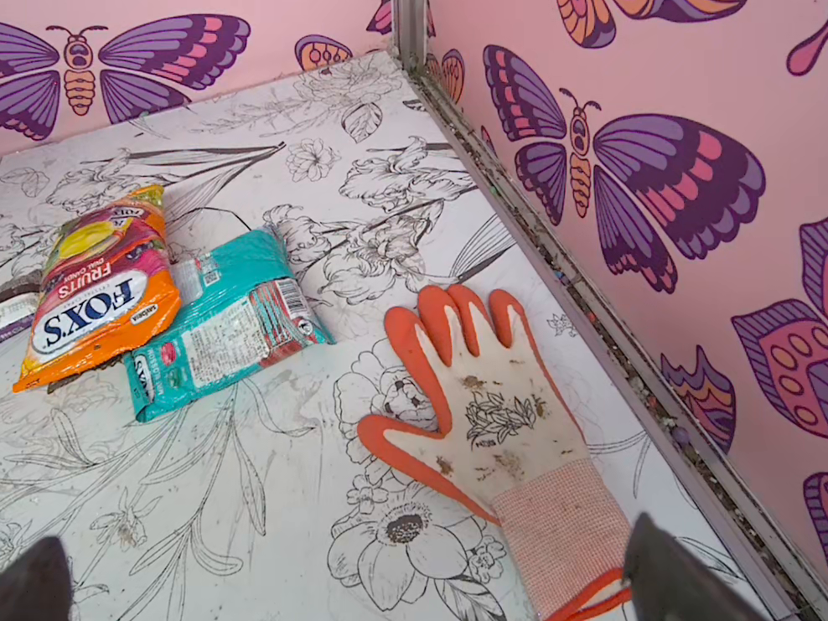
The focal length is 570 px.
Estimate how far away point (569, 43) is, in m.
0.442
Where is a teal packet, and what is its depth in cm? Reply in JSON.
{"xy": [247, 322], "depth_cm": 42.9}
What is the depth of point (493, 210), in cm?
51.9
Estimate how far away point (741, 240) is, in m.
0.335
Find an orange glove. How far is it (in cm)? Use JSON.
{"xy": [504, 457], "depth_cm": 35.4}
